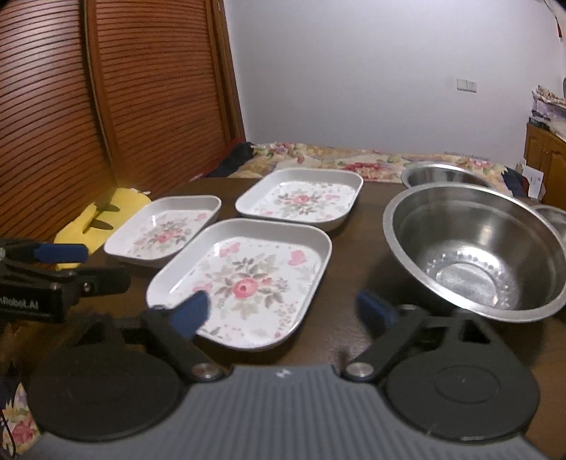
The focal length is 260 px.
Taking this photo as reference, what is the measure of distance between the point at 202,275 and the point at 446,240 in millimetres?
241

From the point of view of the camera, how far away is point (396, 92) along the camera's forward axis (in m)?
1.669

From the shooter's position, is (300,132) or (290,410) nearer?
(290,410)

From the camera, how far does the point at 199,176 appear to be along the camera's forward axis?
1152mm

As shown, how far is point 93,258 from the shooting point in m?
0.311

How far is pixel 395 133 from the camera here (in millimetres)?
1847

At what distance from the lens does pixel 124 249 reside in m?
0.308

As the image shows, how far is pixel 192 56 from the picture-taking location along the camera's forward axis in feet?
3.153

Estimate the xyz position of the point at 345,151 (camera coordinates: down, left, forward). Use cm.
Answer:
(-45.8, -33.3, 138.6)

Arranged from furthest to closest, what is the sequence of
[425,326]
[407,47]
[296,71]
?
[296,71]
[407,47]
[425,326]

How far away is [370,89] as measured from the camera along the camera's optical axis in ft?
5.702

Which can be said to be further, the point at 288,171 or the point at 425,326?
the point at 288,171

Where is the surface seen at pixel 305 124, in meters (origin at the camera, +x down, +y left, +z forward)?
(-0.930, -0.172, 2.104)

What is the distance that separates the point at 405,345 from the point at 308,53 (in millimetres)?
2235

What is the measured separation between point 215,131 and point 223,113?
4.63 inches

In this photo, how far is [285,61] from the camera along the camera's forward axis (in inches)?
72.31

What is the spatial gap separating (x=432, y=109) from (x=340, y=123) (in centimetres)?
76.7

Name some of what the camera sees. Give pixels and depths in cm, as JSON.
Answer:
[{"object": "large steel bowl", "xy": [474, 254], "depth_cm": 21.2}]
